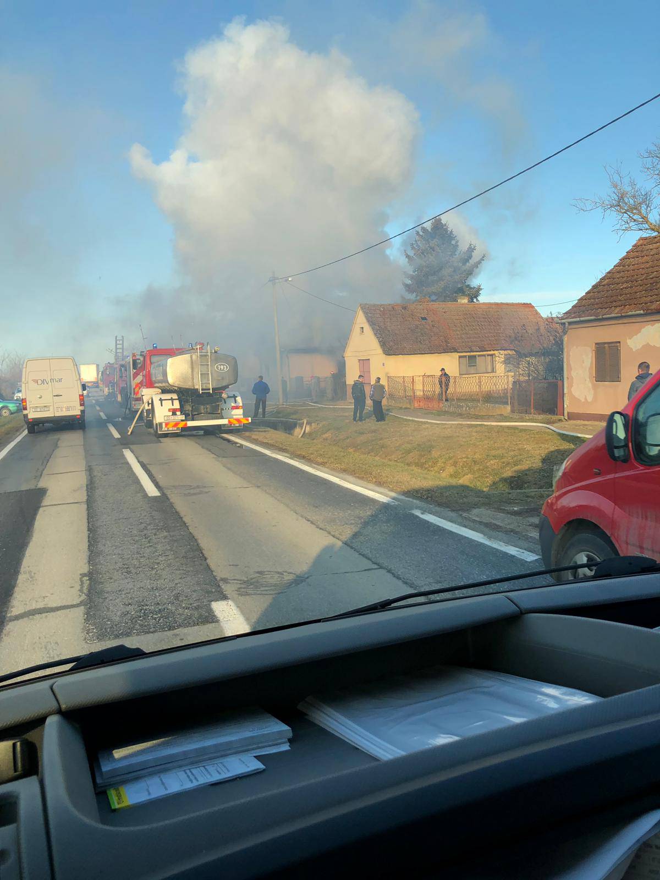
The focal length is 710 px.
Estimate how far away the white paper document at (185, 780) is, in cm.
155.0
